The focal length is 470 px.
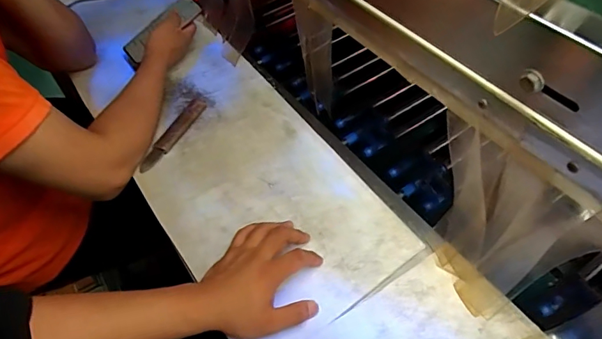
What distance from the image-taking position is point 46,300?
472 millimetres

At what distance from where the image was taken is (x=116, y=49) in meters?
0.909

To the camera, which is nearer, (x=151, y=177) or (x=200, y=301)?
(x=200, y=301)

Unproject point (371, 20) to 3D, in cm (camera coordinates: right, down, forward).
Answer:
(8.3, -17.4, 54.7)

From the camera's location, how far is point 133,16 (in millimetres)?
994

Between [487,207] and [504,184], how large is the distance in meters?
0.062

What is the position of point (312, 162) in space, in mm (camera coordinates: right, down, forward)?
(18, -10, 705)

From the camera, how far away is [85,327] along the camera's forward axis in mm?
466

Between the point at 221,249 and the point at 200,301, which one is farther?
the point at 221,249

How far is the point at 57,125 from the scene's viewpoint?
0.594 m

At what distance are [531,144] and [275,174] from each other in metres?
0.372

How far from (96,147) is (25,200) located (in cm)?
17.4

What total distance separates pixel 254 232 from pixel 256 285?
9.1cm

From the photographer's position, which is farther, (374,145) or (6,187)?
(374,145)

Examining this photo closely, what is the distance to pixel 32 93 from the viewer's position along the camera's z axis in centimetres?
58.2

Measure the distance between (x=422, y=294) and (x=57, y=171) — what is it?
48.9cm

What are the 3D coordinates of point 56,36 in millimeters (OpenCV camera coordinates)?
(-413, -225, 790)

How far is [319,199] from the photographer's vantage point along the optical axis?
0.665 meters

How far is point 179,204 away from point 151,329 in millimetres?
215

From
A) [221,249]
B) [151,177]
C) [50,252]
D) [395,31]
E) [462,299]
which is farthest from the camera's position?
[50,252]

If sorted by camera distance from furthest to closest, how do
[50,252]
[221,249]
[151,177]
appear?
[50,252] > [151,177] > [221,249]

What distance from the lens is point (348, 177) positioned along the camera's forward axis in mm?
686

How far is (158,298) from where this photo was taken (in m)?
0.516
